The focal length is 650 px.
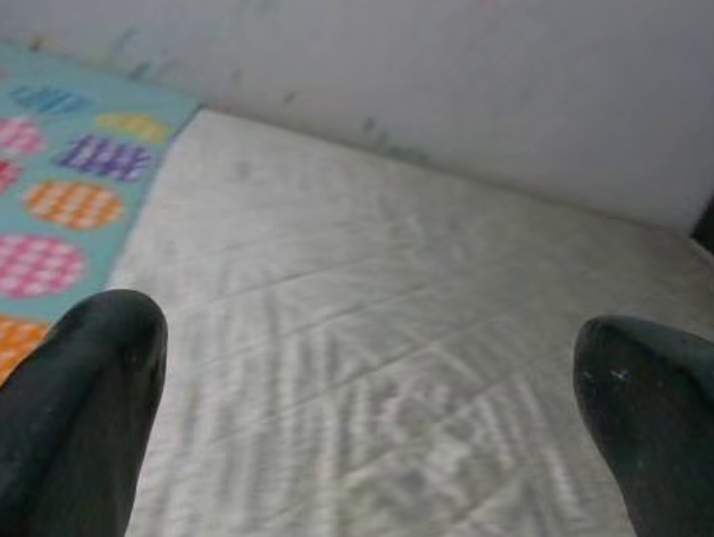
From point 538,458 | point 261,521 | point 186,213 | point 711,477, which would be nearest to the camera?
point 711,477

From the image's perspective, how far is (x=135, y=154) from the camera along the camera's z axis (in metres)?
1.092

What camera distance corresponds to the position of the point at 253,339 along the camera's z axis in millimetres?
752

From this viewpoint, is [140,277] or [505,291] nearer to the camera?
[140,277]

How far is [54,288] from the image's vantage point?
73.0 centimetres

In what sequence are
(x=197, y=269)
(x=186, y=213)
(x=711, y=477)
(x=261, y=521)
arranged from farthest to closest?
(x=186, y=213)
(x=197, y=269)
(x=261, y=521)
(x=711, y=477)

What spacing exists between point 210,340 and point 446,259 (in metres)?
0.517

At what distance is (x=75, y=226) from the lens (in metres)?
0.853

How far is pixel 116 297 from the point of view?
0.094 meters

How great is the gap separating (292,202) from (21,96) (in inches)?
20.70

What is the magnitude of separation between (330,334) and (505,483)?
0.900 ft

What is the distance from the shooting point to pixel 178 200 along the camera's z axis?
1.002 metres

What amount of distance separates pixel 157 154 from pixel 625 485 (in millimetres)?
1125

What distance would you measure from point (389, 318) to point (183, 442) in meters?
0.378

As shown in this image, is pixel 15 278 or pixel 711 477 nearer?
pixel 711 477

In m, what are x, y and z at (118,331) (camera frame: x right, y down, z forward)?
(-0.032, 0.008, 0.084)

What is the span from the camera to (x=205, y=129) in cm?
130.5

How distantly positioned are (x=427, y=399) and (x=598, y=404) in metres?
0.674

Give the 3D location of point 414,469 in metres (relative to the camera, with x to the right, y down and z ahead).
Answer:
(0.059, 0.204, 0.647)

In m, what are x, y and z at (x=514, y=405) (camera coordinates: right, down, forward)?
(0.196, 0.171, 0.799)

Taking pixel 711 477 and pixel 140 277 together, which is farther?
pixel 140 277

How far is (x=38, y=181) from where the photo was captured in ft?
3.015

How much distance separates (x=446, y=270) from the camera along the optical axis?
1080mm
